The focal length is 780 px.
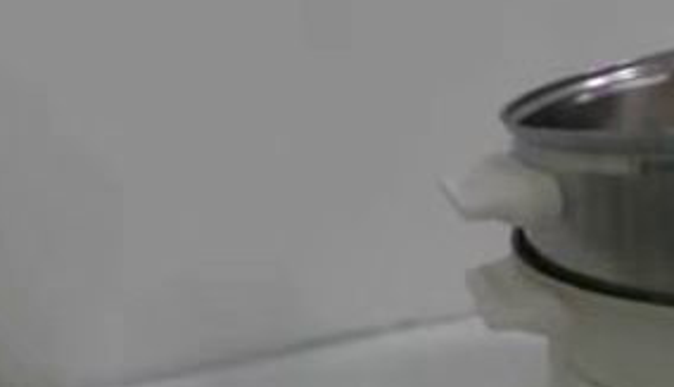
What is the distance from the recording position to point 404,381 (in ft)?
2.058

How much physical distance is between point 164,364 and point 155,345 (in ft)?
0.069

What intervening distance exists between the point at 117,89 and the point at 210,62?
85mm

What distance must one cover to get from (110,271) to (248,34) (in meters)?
0.250

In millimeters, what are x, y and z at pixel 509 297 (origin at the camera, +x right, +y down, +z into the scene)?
(87, 54, 403)

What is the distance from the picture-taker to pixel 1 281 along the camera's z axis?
0.711m

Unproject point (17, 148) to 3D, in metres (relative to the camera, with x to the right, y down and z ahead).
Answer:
(-0.287, -0.041, 0.689)

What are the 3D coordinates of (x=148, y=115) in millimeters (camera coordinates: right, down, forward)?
(-168, -68, 689)

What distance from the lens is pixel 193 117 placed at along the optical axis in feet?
2.268

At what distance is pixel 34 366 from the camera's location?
28.68 inches

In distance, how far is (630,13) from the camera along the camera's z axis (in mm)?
691

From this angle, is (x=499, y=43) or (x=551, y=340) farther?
(x=499, y=43)

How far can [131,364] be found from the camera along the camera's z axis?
0.731 metres

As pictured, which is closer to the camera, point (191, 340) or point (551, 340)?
point (551, 340)

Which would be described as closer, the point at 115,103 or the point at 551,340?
the point at 551,340

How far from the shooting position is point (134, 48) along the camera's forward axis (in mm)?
678

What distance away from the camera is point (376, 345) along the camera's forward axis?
2.321 feet

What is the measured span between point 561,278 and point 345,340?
1.257 feet

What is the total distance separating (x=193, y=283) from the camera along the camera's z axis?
0.719 m

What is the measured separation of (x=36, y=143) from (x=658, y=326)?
0.548 m

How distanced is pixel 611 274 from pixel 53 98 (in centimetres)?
51.2
